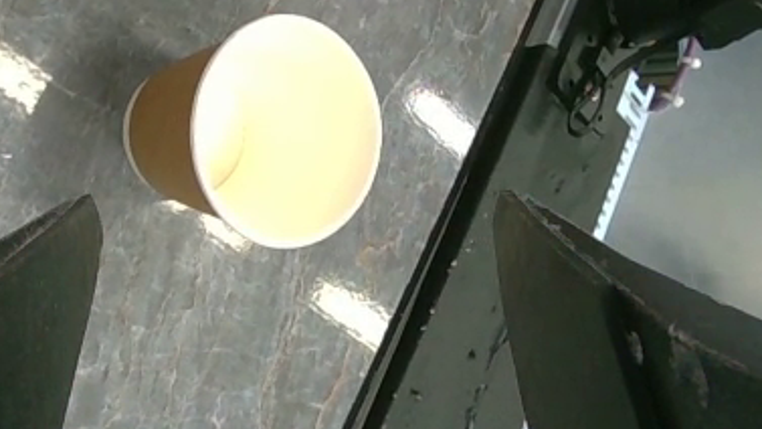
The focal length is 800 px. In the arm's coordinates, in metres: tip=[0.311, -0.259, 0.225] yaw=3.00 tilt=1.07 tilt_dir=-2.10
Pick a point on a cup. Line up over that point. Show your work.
Cup: at (257, 132)
Spot straight below the gripper: (4, 189)
Offset right in the picture ~ 0.114 m
Offset up in the picture ~ 0.026 m
Picture right, in the arm's axes = (cos(yaw), sin(yaw)) = (cos(3.00), sin(3.00)) = (-0.990, 0.141)
Picture up, in the arm's axes = (-sin(yaw), cos(yaw)) = (-0.141, -0.990)
Move = offset right * picture right + offset up * picture up = 0.114 * (-0.990, 0.141) + 0.026 * (-0.141, -0.990) = (-0.117, -0.010) m
New position = tip + move = (0.311, -0.259) + (-0.117, -0.010) = (0.194, -0.269) m
Length of the move = sqrt((-0.117)**2 + (-0.010)**2) = 0.117 m
Lined up before the move (within 0.02 m)? 0.117 >= 0.02, so no
